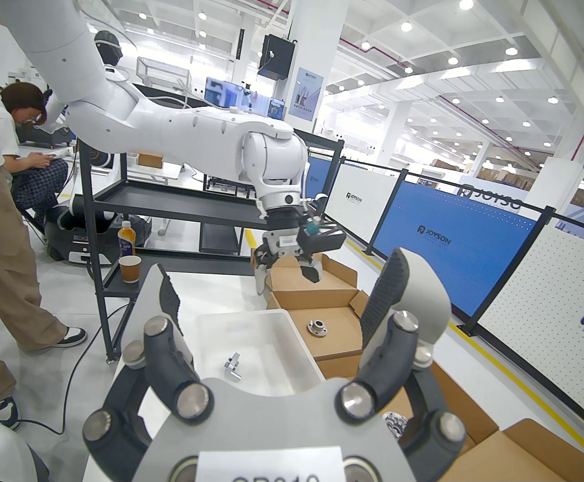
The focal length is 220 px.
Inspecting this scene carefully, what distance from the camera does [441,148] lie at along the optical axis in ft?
18.88

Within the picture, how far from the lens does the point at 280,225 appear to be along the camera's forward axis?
0.38 m

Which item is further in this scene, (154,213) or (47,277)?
(47,277)

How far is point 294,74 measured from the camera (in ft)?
6.89

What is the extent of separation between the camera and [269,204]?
1.213ft

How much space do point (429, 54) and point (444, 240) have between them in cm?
367.1

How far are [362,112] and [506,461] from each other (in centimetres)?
677.2

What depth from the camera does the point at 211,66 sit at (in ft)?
16.53

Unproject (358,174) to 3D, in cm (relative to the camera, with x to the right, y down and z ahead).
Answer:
(91.7, -82.8, 273.5)

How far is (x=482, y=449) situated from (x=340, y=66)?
5.95 meters

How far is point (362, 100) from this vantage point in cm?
537.2

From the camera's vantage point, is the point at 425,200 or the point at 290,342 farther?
the point at 425,200

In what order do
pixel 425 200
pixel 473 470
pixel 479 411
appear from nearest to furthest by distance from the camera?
pixel 473 470
pixel 479 411
pixel 425 200

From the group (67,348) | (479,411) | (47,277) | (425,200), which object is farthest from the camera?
(425,200)

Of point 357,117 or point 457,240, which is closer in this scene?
point 457,240

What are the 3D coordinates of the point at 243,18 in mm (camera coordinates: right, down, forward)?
(-735, -3926, 3586)

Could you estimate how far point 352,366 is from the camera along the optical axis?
1.521ft

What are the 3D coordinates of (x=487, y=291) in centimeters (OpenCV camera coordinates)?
(150.6, 37.9, 155.3)

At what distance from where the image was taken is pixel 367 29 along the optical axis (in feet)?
10.83

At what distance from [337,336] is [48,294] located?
1.79m

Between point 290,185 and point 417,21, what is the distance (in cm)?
439.1

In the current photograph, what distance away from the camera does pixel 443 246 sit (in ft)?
6.00

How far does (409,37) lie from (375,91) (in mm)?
1598
